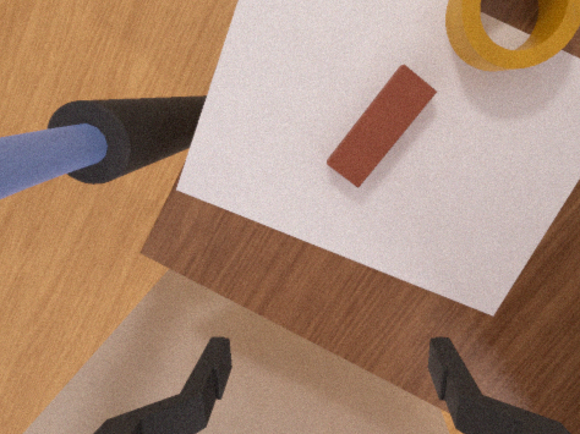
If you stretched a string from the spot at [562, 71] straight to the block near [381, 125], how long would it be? 19.6 centimetres
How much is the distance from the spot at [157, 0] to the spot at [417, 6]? 84.5 centimetres
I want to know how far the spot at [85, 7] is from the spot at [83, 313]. 91.9 centimetres
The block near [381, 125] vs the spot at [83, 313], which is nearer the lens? the block near [381, 125]
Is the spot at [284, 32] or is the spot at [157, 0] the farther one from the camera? the spot at [157, 0]
